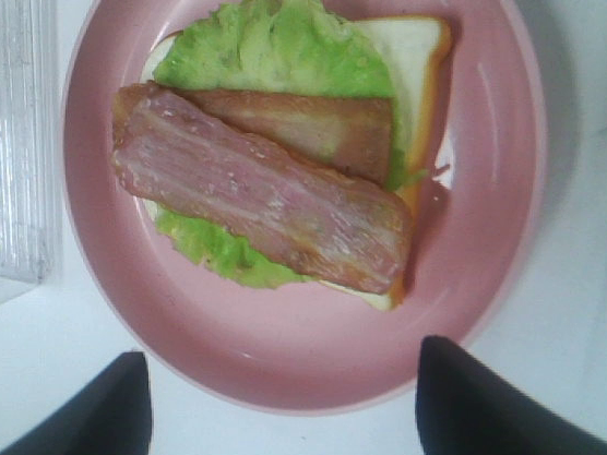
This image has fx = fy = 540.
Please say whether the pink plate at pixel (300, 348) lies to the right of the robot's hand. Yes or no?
Yes.

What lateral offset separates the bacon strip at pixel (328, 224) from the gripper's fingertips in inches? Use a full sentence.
The left/right displacement of the bacon strip at pixel (328, 224) relative to the tool tip is 0.7 in to the right.

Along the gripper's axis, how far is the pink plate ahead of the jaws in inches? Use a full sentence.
Ignoring sideways offset, the pink plate is ahead of the fingertips along the gripper's axis by 4.7 in.

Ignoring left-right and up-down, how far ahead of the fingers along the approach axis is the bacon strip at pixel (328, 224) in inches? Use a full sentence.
Along the tool axis, the bacon strip at pixel (328, 224) sits beyond the tool tip by 3.7 in.

